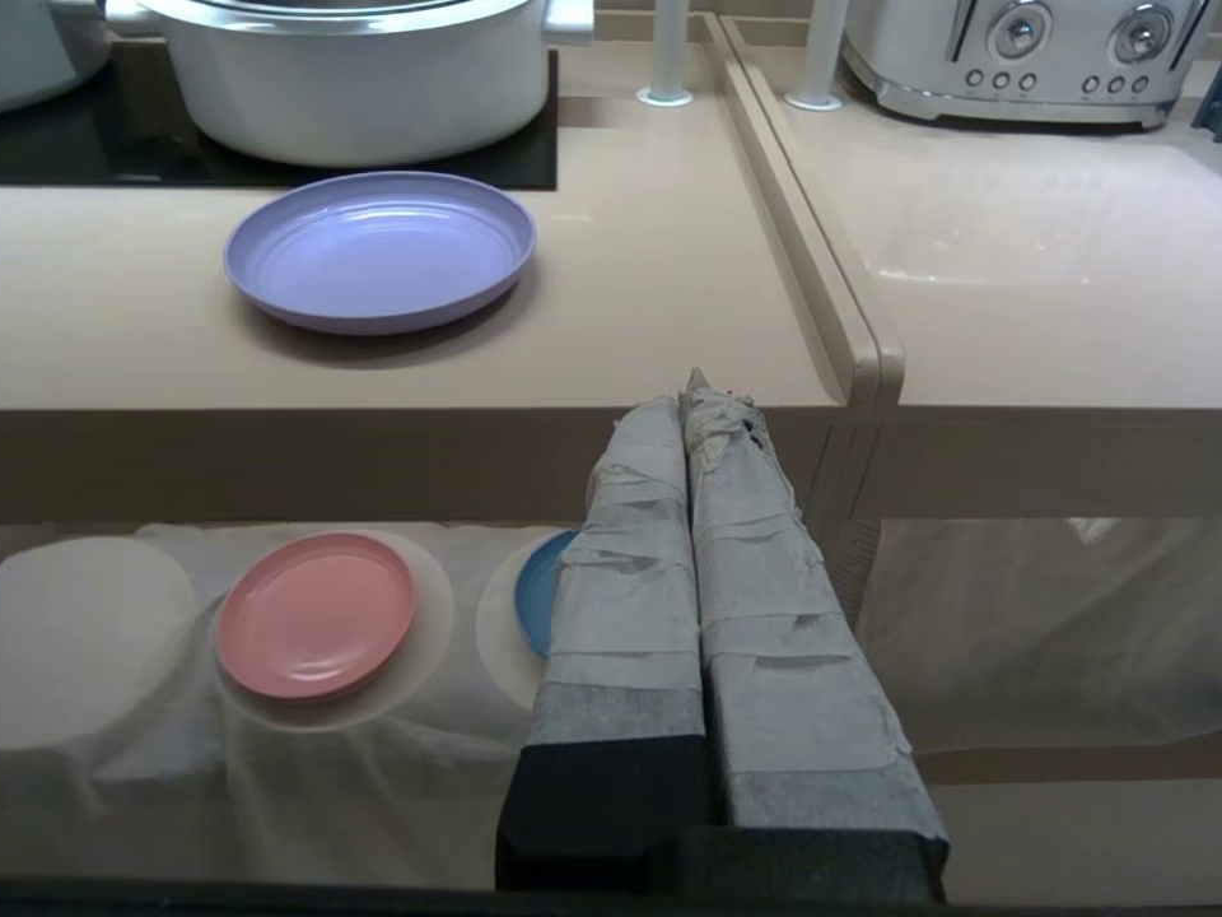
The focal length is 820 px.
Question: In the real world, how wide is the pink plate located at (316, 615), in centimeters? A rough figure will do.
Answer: Roughly 20 cm.

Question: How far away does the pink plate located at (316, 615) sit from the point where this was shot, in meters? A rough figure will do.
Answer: Roughly 0.83 m.

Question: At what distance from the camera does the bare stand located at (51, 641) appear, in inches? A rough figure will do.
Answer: Roughly 32 in.

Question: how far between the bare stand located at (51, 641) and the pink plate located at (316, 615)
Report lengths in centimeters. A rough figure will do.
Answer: Roughly 26 cm.

